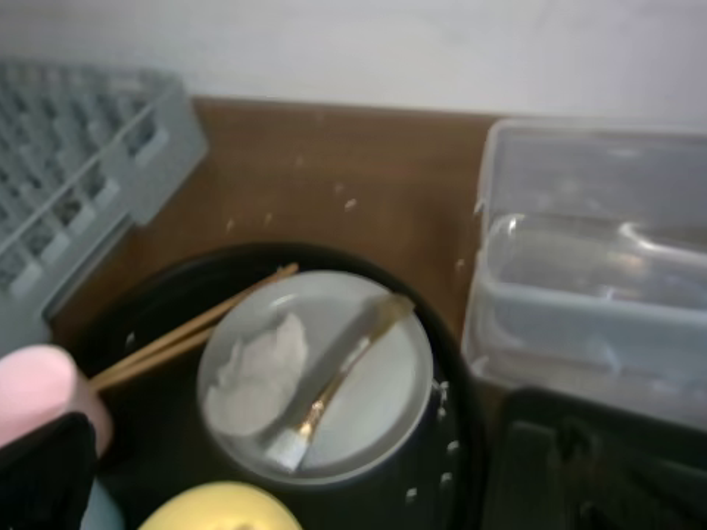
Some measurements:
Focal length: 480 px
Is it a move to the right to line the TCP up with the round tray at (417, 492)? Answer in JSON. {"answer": true}
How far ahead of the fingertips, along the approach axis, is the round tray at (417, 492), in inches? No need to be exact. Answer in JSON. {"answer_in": 6}
